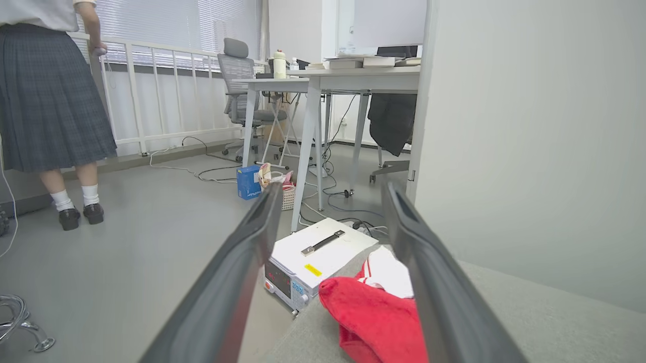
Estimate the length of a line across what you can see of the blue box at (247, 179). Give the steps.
Physical span ~ 21.9 cm
Opposite edges: (247, 166), (249, 198)
Span in pixels = sqrt((249 - 247)**2 + (198 - 166)**2) = 32 px
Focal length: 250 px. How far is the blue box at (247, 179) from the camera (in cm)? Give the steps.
Distance = focal length * physical span / span in pixels = 250 * 21.9 / 32 = 171.1 cm
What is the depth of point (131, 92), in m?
2.15
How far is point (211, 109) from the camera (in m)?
2.91
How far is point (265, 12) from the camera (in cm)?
307.0
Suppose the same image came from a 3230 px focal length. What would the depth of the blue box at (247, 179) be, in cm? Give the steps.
Distance = focal length * physical span / span in pixels = 3230 * 21.9 / 32 = 2210.5 cm
